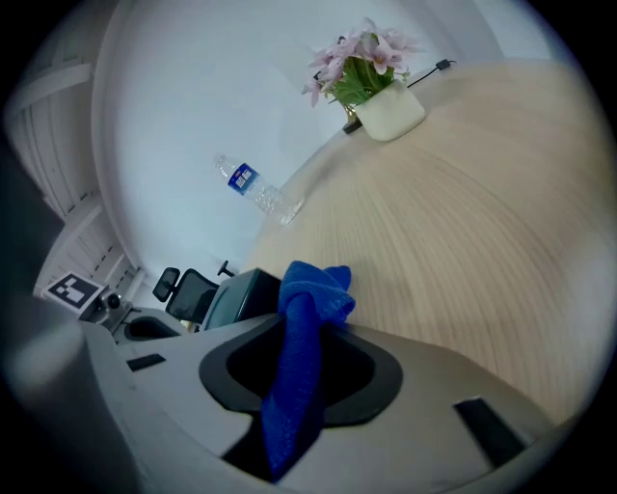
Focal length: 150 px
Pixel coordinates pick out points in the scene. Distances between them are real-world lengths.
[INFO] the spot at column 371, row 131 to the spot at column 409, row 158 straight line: 127 mm
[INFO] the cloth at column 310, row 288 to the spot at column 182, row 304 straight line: 1629 mm
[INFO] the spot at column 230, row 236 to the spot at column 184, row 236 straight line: 637 mm
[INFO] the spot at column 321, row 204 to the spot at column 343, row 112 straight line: 631 mm
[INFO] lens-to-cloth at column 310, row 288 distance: 97 mm
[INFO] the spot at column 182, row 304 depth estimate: 1083 mm
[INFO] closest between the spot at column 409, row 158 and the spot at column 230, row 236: The spot at column 409, row 158
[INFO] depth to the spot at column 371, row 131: 217 mm
